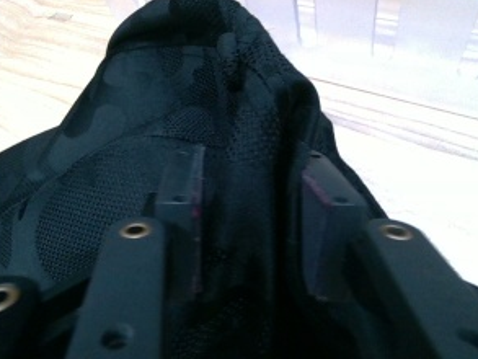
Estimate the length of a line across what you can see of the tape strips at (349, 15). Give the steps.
Real size ≈ 2.7 cm
Endpoints: (315, 12), (373, 18)
Apparent size = √((373 - 315)² + (18 - 12)²) = 58 px
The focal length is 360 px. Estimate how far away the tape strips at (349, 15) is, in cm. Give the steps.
Depth = focal length · real size / apparent size = 360 · 2.7 / 58 = 16.8 cm
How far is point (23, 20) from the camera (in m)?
0.316
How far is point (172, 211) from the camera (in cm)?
7.9
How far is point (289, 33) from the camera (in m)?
0.189
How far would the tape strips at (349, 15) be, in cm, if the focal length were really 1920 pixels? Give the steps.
Depth = focal length · real size / apparent size = 1920 · 2.7 / 58 = 89.4 cm
